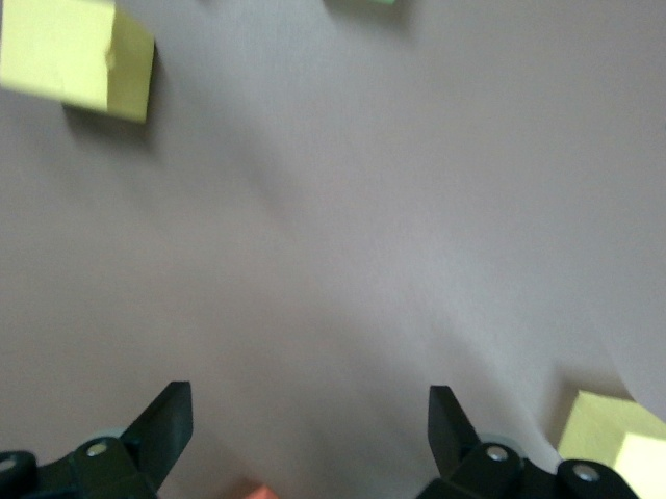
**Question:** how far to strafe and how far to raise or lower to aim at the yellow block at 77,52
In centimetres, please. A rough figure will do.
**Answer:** left 15 centimeters and up 18 centimeters

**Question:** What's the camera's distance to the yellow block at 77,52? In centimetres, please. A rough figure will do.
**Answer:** approx. 24 centimeters

